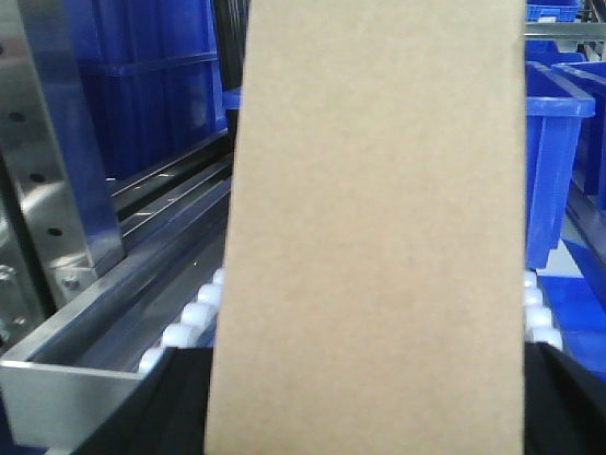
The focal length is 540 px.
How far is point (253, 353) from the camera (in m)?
0.086
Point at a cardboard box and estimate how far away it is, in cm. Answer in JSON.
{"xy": [373, 261], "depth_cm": 8.6}
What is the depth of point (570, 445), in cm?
8.4
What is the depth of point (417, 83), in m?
0.088
